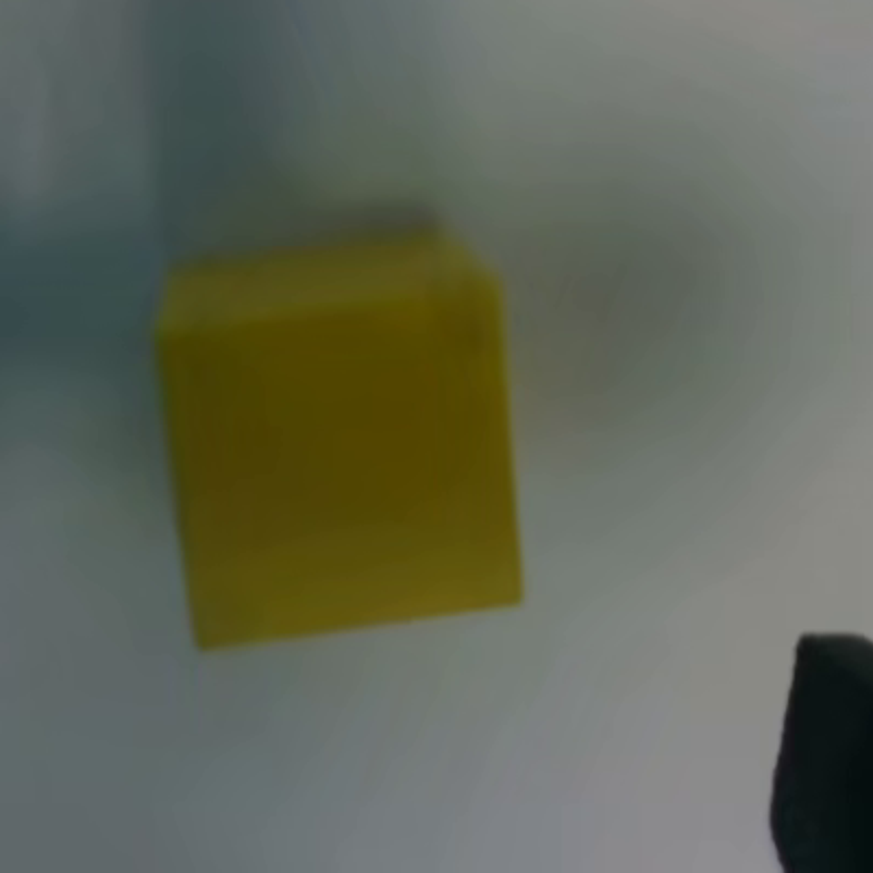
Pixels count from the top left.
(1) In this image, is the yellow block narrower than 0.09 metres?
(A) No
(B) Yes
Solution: B
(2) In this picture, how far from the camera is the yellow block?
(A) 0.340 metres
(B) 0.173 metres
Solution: B
